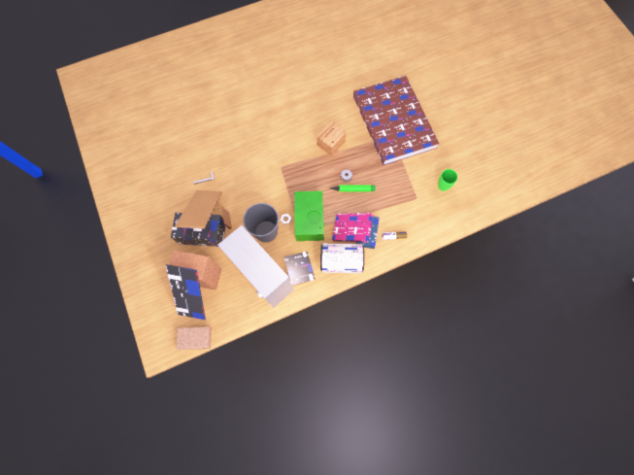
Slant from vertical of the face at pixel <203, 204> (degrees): 54
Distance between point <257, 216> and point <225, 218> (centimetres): 8.8
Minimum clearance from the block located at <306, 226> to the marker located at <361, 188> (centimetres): 3.3
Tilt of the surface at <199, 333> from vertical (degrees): 90
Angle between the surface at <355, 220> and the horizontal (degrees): 25
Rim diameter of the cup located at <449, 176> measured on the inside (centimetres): 4.1
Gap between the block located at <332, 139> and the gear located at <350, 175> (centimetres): 6.1
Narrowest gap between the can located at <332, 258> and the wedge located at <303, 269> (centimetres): 2.4
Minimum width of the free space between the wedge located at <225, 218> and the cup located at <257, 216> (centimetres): 6.2
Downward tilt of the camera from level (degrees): 72
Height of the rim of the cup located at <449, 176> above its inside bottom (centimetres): 5.9
